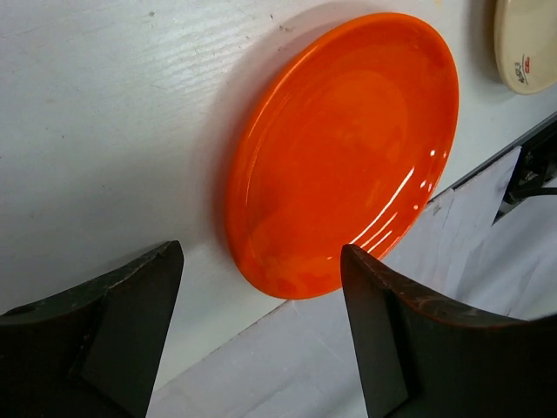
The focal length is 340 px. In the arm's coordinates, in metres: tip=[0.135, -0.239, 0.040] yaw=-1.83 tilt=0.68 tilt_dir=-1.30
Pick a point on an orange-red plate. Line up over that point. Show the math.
Orange-red plate: at (344, 149)
Where the gripper would land: (246, 237)
Gap right in the picture ≈ 0.062 m
Gap up in the picture ≈ 0.027 m
Picture right, in the arm's axes = (cos(yaw), sin(yaw)) = (cos(-1.83), sin(-1.83)) = (-0.256, -0.967)
Picture up, in the arm's axes = (-sin(yaw), cos(yaw)) = (0.967, -0.256)
Move = gap right * picture right + gap up * picture up = 0.062 * (-0.256, -0.967) + 0.027 * (0.967, -0.256) = (0.010, -0.067) m
Goal = tip + move = (0.135, -0.239) + (0.010, -0.067) = (0.145, -0.306) m
Length of the move = sqrt(0.010^2 + (-0.067)^2) = 0.068 m
Lined up before moving (within 0.02 m)? 0.068 >= 0.02, so no
